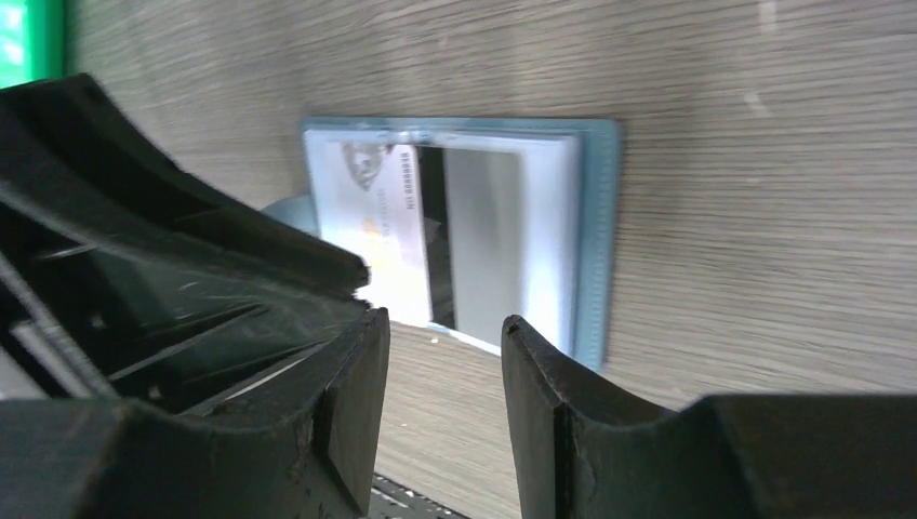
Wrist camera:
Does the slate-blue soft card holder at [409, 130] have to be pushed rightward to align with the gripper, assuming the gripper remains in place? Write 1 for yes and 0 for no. 1
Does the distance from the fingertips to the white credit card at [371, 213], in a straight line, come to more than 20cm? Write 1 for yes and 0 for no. 0
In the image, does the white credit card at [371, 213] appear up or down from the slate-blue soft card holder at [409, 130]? Down.
